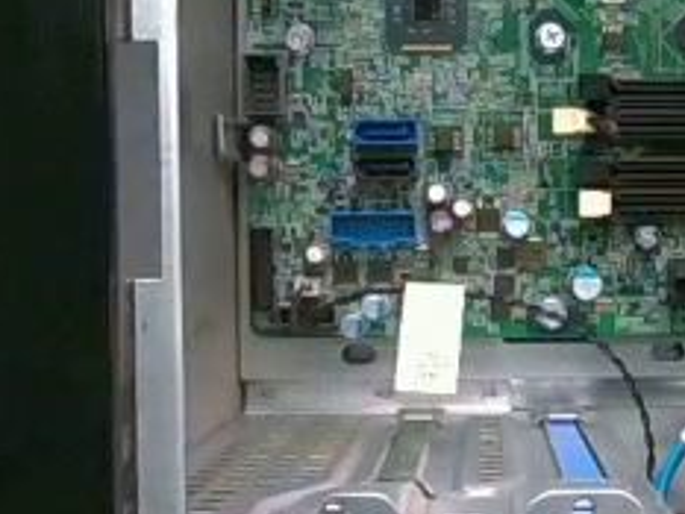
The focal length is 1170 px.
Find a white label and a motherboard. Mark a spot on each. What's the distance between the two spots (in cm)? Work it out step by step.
White label: pixel (433, 306), depth ≈ 25.3 cm
Motherboard: pixel (615, 51), depth ≈ 30.7 cm
Gap in the image plane ≈ 7.9 cm
Depth gap = 30.7 - 25.3 = 5.4 cm
Straight-line distance = sqrt(gap in the image plane^2 + depth gap^2) = sqrt(7.9^2 + 5.4^2) = 9.6 cm
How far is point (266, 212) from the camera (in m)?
0.306
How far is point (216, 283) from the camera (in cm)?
28.5
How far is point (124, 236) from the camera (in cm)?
15.5
